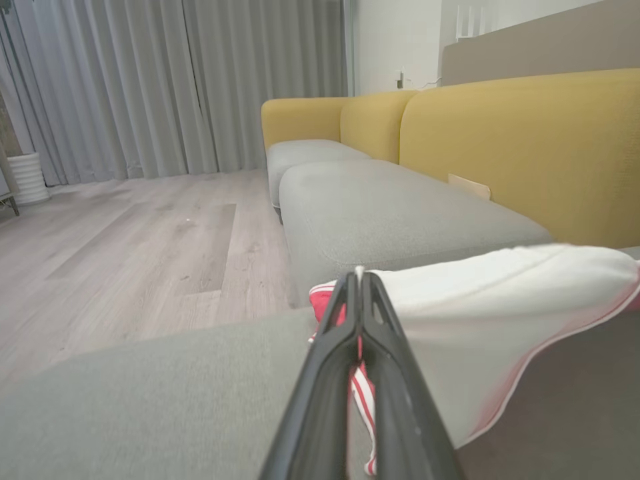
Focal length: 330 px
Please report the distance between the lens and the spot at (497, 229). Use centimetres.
roughly 67.2 cm

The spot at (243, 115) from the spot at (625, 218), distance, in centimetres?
roughly 344.4 cm

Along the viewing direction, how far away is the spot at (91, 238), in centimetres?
roughly 186.4 cm

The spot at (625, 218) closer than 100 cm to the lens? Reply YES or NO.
YES

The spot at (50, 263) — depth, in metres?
roughly 1.586 m

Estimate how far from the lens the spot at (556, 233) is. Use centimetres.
roughly 72.1 cm

